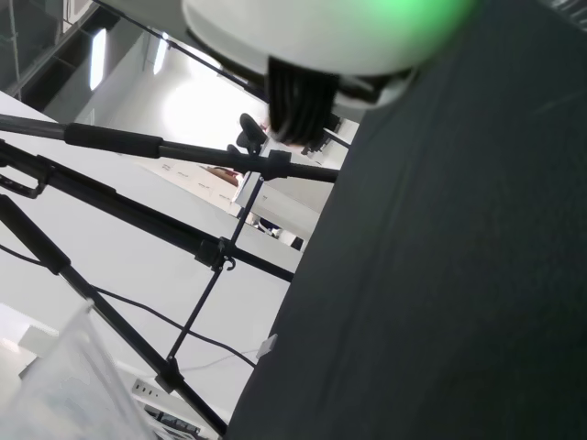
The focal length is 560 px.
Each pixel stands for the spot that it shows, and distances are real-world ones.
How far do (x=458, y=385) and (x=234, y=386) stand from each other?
6.139 feet

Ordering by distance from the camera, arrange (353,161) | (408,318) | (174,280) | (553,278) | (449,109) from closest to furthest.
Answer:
(553,278) → (408,318) → (449,109) → (353,161) → (174,280)

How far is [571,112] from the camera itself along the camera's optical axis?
24.5 cm

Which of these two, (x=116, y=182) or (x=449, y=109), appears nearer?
(x=449, y=109)

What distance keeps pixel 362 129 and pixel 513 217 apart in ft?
1.547

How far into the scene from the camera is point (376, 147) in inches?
22.59

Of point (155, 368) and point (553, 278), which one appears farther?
point (155, 368)

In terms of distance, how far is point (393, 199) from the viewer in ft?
1.397

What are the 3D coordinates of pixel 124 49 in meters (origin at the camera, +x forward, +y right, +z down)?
(6.244, -1.895, -1.909)

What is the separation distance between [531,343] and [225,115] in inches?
246.70

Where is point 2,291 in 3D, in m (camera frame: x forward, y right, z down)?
(1.935, -1.003, 0.239)

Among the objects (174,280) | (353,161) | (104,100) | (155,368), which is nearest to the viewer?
(353,161)

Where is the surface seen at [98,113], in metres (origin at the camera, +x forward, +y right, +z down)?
(5.914, -2.066, -1.135)

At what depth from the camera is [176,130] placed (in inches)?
239.16

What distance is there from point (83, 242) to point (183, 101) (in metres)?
4.504

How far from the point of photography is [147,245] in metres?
2.017

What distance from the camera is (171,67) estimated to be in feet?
20.772

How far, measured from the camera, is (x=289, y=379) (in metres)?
0.436

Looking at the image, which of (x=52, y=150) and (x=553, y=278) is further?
(x=52, y=150)

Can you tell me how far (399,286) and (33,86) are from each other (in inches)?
246.72

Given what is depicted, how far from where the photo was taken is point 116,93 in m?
6.059

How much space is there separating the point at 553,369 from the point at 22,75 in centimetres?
624.2

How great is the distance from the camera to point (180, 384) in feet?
2.455
